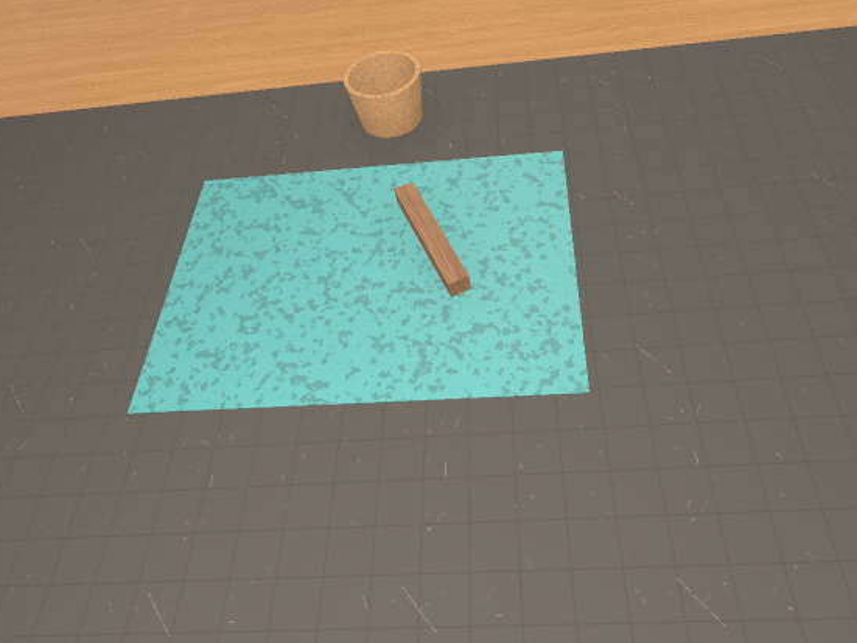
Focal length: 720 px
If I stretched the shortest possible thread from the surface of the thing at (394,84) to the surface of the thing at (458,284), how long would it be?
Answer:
About 0.085 meters.
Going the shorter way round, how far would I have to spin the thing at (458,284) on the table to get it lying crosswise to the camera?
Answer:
About 68 degrees.
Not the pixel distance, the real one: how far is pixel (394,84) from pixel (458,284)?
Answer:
About 0.267 meters.
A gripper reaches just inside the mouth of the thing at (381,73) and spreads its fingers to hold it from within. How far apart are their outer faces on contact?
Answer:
About 0.065 meters.
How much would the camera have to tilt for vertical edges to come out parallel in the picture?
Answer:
About 53 degrees.
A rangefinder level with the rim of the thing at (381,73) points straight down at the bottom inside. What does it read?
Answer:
About 0.048 meters.
